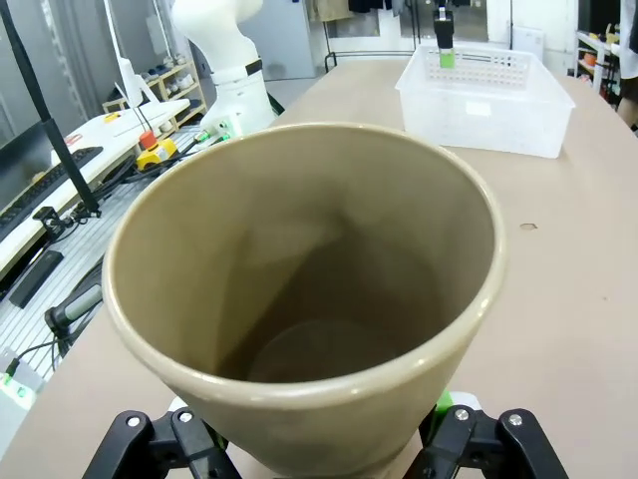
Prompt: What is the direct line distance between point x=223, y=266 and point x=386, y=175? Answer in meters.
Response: Looks like 0.062 meters.

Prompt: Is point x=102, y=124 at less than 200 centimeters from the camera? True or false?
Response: true

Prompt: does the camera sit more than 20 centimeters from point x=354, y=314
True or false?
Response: false

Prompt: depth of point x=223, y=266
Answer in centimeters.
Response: Close to 12.1 centimeters.

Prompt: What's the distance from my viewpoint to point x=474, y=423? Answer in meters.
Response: Point x=474, y=423 sits about 0.089 meters away.

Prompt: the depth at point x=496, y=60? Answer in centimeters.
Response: Its depth is about 51.3 centimeters.

